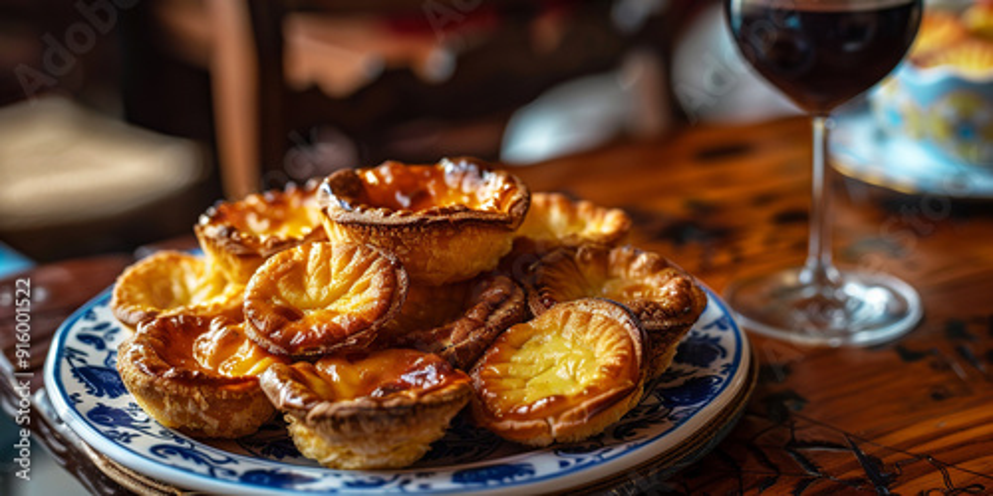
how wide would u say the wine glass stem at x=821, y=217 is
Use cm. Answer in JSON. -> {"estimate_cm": 0.8}
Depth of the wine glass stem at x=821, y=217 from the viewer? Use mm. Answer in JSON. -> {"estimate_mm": 696}
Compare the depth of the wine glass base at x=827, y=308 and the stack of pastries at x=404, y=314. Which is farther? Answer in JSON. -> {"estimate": "wine glass base"}
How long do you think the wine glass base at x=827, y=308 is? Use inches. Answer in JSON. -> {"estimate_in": 3.2}
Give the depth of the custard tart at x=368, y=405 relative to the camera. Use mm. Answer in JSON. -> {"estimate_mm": 507}
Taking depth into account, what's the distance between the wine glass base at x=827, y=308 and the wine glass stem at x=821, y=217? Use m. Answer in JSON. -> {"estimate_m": 0.041}
